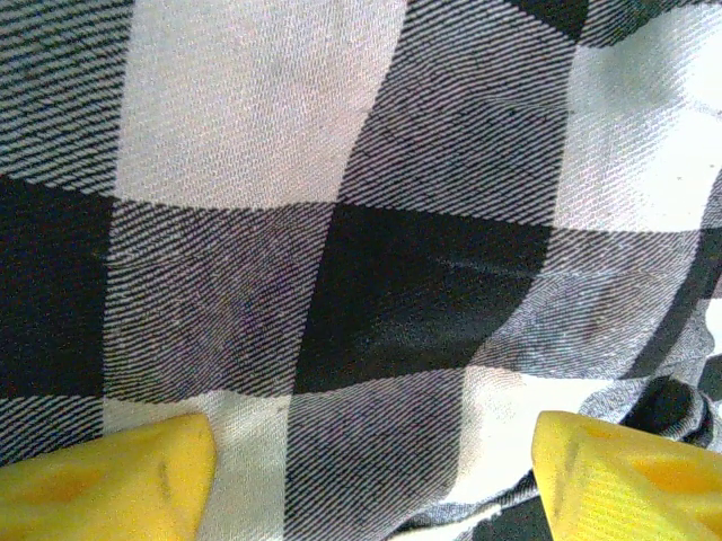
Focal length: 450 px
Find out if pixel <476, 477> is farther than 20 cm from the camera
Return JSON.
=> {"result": false}
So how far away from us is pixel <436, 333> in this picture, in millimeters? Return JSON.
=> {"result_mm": 95}
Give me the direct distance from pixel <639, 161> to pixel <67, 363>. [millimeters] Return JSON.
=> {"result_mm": 115}
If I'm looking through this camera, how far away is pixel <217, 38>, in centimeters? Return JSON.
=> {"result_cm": 6.6}
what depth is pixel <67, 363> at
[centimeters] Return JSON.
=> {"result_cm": 7.3}
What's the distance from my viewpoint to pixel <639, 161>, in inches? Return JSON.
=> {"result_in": 3.6}
